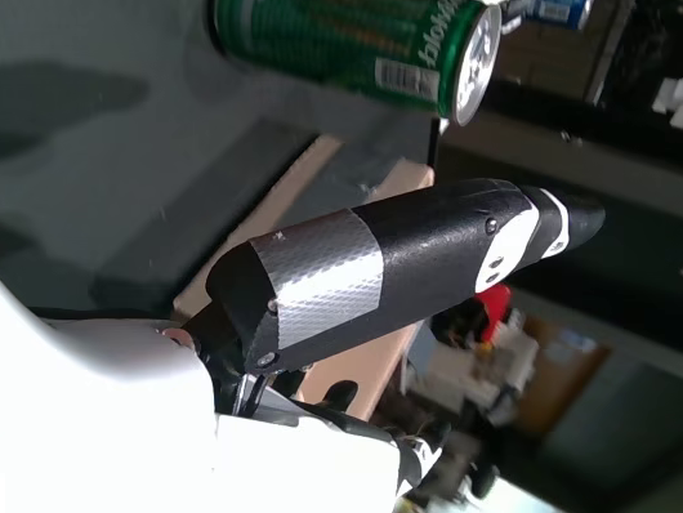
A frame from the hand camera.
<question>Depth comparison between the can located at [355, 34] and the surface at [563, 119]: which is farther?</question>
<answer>The more distant is the surface at [563, 119].</answer>
